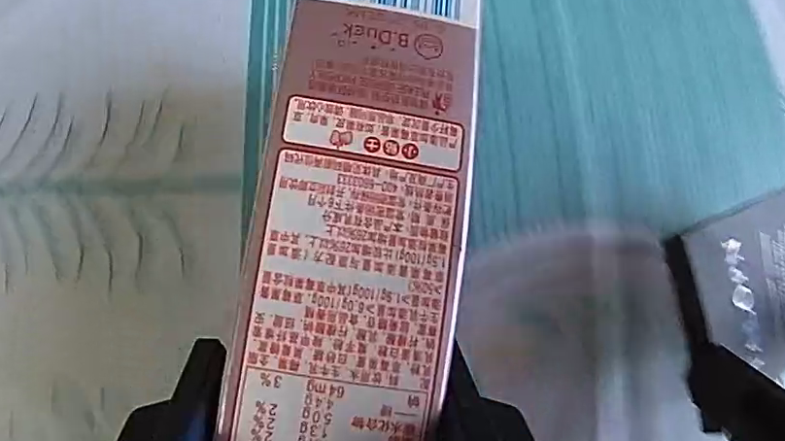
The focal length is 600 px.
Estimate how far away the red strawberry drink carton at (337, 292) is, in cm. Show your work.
True span ≈ 3.5 cm
Edge pixels: (243, 276), (457, 314)
Span in pixels = sqrt((457 - 243)^2 + (314 - 276)^2) = 217 px
Distance from the camera = focal length * true span / span in pixels = 600 * 3.5 / 217 = 9.7 cm
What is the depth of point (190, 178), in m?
0.17
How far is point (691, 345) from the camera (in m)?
0.17
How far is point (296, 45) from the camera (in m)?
0.10
